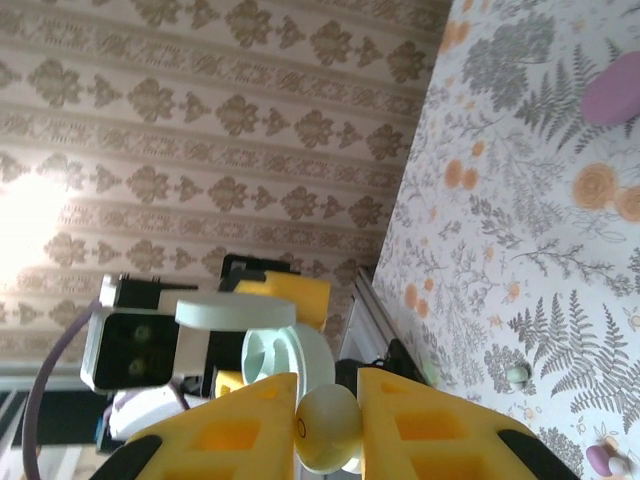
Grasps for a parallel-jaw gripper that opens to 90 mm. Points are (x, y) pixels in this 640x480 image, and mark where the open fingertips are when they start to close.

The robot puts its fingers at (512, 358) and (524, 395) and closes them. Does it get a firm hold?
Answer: Yes

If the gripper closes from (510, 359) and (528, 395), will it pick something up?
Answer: Yes

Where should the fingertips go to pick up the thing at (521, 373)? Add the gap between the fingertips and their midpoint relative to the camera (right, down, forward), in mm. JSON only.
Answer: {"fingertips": [[511, 359], [526, 394]], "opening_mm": 36, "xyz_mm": [199, 139, 393]}

